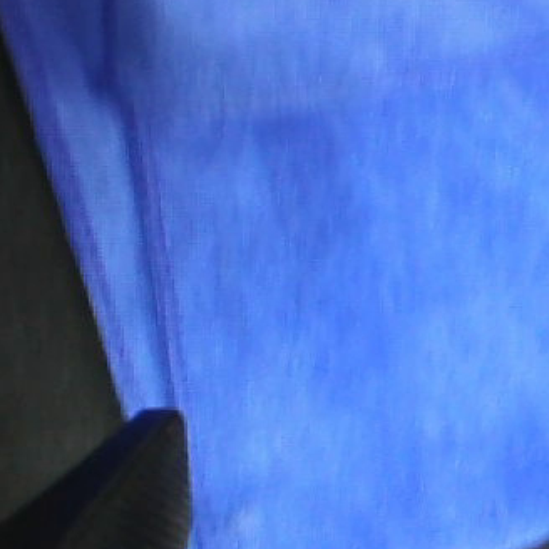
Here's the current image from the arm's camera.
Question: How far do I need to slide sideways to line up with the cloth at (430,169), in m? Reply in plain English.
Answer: The left-right offset of the cloth at (430,169) with respect to the end effector is 0.014 m to the right.

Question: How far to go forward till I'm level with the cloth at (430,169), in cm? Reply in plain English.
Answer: To be level with the cloth at (430,169), the gripper must still advance 11.3 cm.

